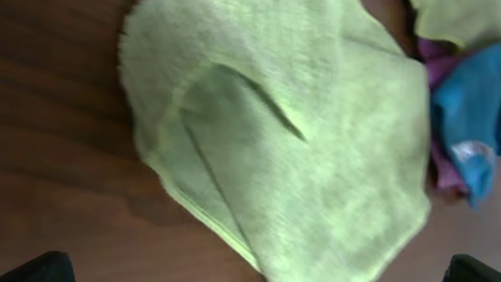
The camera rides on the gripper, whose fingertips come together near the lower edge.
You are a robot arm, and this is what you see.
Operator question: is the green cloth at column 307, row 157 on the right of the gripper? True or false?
true
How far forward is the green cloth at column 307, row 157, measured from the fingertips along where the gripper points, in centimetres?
12 centimetres
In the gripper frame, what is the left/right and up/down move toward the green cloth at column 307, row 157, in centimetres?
right 3 centimetres, then down 3 centimetres
